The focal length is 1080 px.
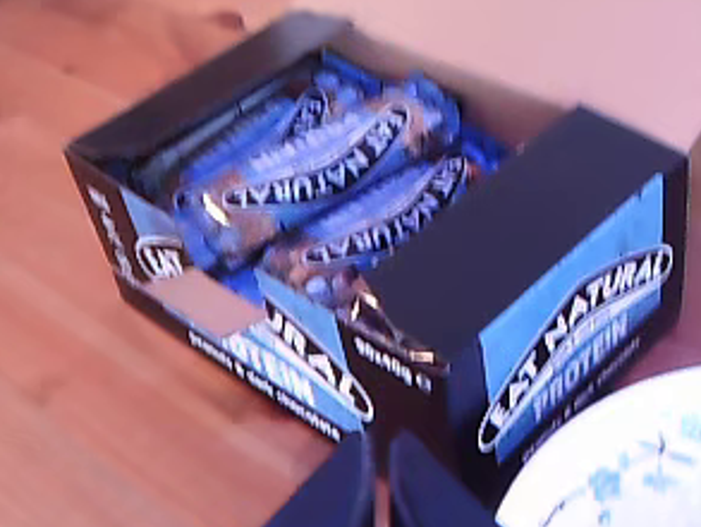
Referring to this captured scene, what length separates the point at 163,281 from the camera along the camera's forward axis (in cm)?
47.0

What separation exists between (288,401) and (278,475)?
0.100 feet

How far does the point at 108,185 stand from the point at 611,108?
209 millimetres

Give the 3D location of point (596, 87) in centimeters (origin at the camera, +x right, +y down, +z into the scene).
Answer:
(10.0, -7.1, 43.4)

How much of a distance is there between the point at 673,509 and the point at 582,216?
10.5 centimetres

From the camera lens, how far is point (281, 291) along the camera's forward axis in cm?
39.3

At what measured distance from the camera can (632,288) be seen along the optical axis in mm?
407

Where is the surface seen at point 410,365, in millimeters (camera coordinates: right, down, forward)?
(19, 33, 351)

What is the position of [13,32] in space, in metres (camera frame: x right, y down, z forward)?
(-0.247, -0.169, 0.795)

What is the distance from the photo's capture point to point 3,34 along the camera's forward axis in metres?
0.793

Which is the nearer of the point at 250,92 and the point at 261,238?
the point at 261,238

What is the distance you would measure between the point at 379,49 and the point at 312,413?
0.179 metres

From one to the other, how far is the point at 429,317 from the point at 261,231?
0.363ft

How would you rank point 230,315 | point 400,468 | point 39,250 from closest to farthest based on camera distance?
point 400,468, point 230,315, point 39,250

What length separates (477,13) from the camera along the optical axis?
484 millimetres

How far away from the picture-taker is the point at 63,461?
46.1cm

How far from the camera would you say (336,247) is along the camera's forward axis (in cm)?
42.3

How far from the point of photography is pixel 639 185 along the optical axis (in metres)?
0.387

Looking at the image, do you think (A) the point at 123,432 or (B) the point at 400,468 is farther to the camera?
(A) the point at 123,432

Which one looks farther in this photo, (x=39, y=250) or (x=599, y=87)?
(x=39, y=250)

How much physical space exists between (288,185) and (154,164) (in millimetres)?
59

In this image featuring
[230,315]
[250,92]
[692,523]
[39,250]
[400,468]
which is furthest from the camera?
[39,250]

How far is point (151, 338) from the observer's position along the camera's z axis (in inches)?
20.04
